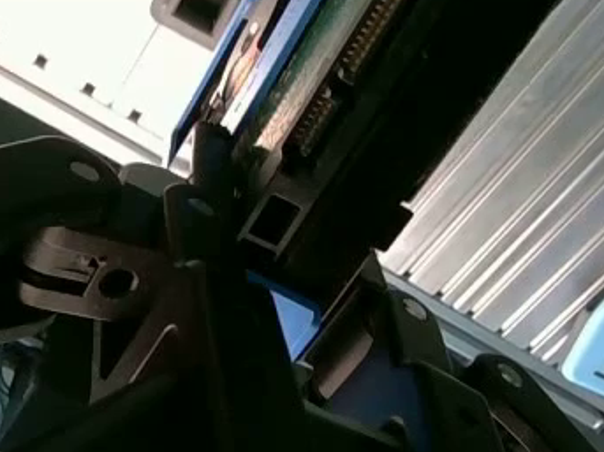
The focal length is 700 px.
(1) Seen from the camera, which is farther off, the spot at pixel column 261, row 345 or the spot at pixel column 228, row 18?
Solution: spot at pixel column 228, row 18
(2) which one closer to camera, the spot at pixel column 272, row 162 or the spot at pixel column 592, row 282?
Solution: spot at pixel column 272, row 162
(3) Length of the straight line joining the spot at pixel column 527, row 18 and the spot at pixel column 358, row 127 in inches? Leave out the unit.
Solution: 1.2
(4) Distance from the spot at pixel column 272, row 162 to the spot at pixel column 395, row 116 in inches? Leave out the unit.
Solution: 0.9
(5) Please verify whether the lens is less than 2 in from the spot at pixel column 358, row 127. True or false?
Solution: False
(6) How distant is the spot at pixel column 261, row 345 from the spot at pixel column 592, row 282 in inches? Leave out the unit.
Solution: 25.1
